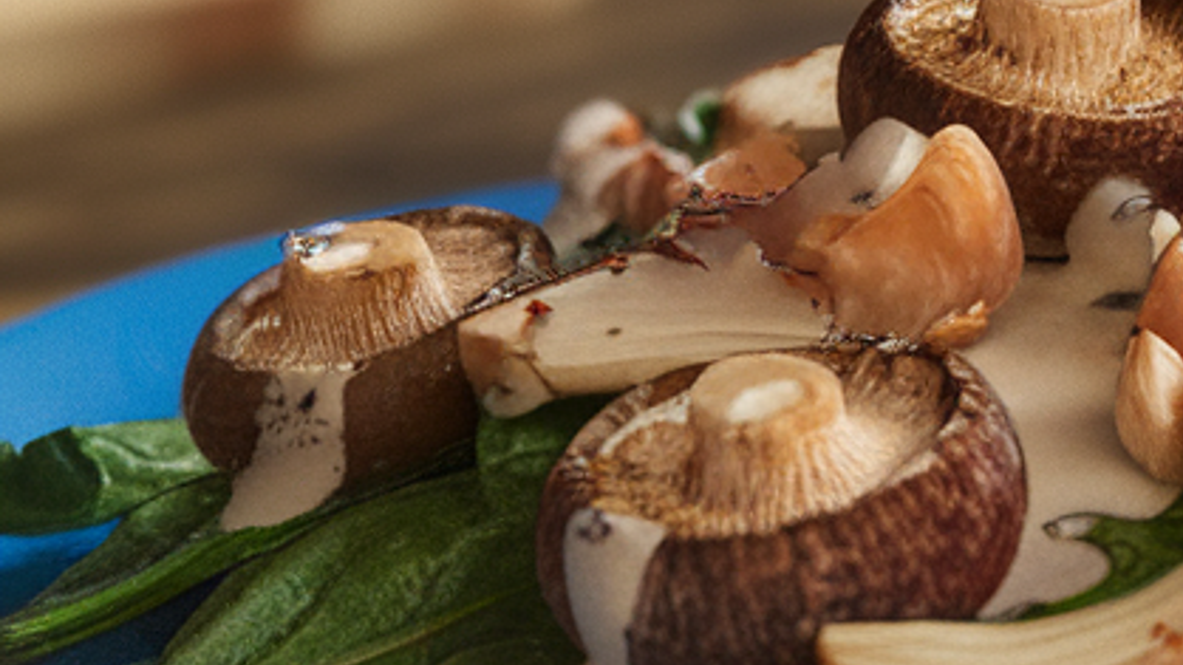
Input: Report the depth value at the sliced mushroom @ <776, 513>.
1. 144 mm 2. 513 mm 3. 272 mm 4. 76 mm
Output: 2
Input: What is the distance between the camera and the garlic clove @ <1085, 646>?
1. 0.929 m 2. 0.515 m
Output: 2
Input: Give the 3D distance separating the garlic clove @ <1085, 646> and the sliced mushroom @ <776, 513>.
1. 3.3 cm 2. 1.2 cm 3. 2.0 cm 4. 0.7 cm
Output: 1
